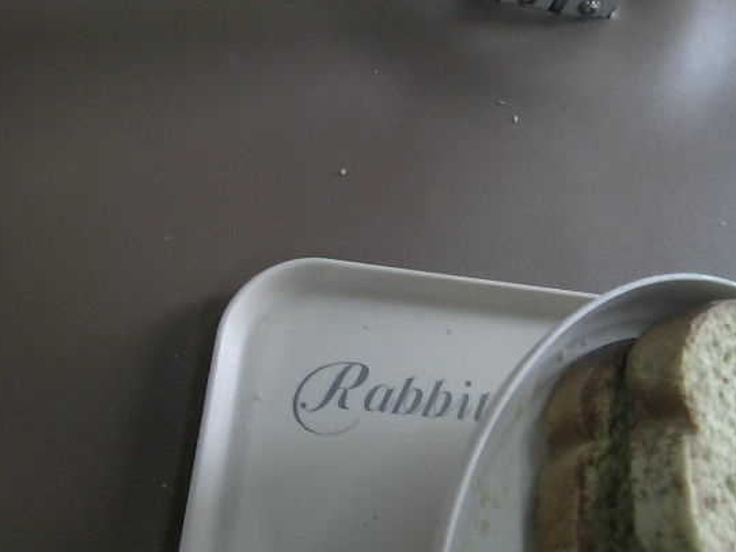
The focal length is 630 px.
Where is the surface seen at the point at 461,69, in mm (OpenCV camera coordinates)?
(44, -98, 302)

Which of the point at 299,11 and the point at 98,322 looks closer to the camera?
the point at 98,322

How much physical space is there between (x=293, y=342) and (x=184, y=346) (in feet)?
0.128

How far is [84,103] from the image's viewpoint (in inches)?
10.13

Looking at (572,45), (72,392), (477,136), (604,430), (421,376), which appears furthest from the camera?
(572,45)

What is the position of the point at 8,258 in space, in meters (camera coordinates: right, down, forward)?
(-0.128, -0.006, 0.228)

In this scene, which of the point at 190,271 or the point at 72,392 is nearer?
the point at 72,392

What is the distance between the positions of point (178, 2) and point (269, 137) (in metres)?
0.078

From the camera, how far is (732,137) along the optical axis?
1.053ft

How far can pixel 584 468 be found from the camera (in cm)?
16.1

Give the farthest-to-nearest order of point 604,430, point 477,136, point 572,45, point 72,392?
point 572,45
point 477,136
point 72,392
point 604,430

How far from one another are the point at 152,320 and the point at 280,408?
2.21 inches

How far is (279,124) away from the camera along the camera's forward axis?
0.271m

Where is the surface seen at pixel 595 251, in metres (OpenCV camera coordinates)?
(0.101, -0.011, 0.278)

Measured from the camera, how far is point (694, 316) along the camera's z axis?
0.164 metres

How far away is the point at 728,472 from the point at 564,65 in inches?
9.04

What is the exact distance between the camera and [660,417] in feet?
0.509

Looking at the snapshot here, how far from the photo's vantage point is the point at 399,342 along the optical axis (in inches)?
9.53

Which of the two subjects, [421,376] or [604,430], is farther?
[421,376]

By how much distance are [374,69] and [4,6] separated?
0.513 feet

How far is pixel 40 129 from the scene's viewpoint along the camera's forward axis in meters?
0.249

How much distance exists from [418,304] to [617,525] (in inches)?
4.62

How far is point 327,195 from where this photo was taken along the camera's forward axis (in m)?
0.263
